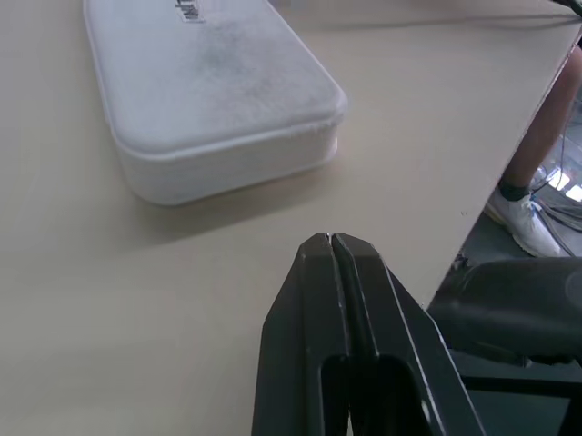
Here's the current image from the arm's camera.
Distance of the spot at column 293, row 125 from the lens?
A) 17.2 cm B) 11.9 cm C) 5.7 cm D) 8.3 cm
B

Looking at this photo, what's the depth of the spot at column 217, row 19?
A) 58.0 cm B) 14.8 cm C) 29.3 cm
B

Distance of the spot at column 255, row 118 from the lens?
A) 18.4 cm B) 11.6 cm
B

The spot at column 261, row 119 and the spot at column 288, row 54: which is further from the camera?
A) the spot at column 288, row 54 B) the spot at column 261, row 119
A

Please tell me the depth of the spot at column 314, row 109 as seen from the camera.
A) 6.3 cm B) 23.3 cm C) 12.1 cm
C

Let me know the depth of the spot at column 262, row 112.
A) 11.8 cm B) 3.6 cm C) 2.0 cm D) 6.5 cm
A

